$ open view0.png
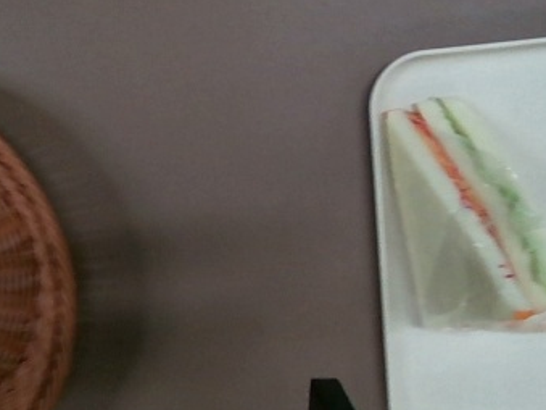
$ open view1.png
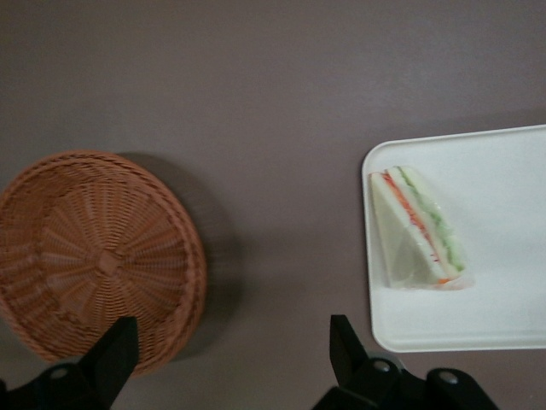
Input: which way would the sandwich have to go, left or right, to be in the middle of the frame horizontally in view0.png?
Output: Left
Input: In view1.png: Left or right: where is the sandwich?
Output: Right
